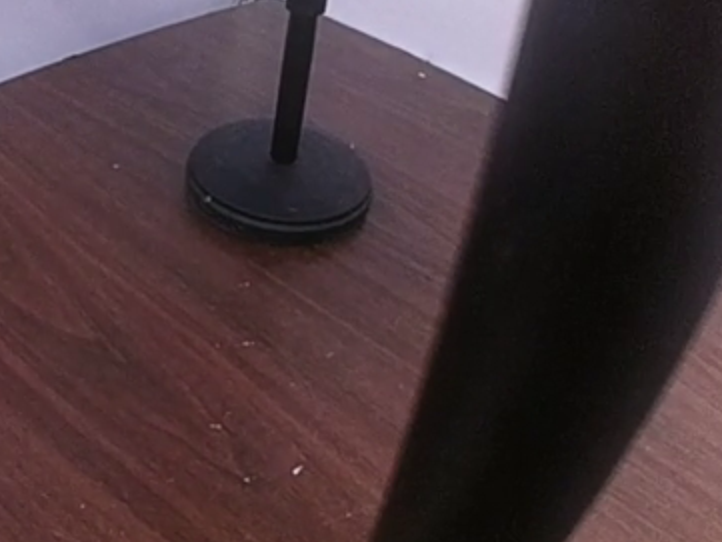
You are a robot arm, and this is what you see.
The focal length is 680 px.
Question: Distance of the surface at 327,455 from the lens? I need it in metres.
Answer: Estimated at 0.280 metres.

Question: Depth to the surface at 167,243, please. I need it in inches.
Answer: That's 14.0 inches.

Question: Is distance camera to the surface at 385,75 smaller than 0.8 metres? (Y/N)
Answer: Y.

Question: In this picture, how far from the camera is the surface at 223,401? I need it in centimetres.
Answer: Estimated at 28.9 centimetres.

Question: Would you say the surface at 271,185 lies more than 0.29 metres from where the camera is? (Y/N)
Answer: Y.

